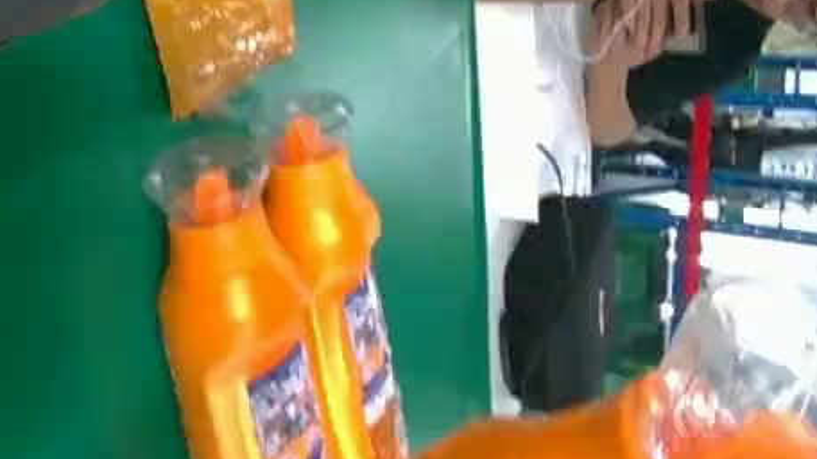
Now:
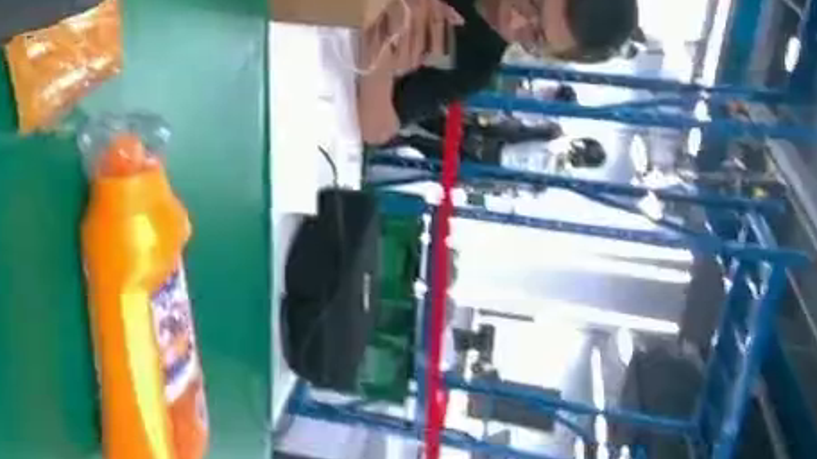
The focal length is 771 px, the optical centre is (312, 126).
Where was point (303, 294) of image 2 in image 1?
[524, 312]
